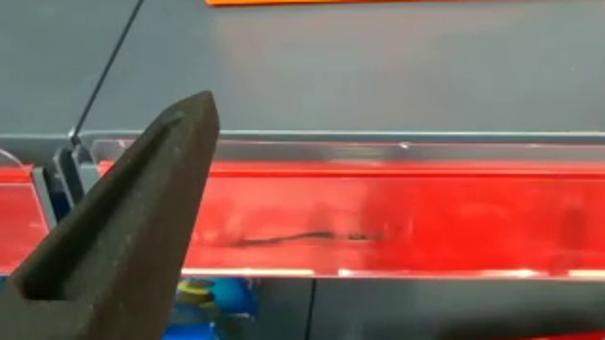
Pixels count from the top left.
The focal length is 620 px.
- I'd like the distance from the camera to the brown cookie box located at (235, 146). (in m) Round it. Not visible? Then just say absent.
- absent
